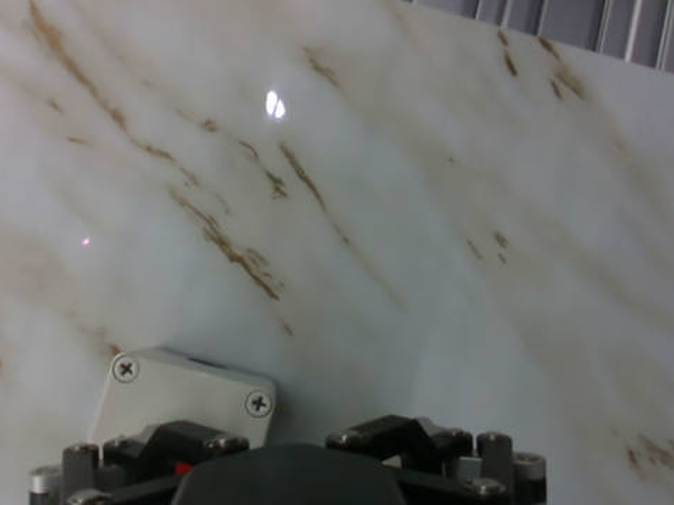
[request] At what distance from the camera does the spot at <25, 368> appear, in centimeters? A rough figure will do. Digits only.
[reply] 34
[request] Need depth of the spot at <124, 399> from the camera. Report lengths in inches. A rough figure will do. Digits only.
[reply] 11
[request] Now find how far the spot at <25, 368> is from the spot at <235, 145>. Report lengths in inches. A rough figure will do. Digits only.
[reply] 7
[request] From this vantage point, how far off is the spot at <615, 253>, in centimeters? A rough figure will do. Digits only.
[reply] 38
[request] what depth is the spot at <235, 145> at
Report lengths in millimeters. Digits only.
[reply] 369
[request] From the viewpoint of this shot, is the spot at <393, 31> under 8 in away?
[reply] no
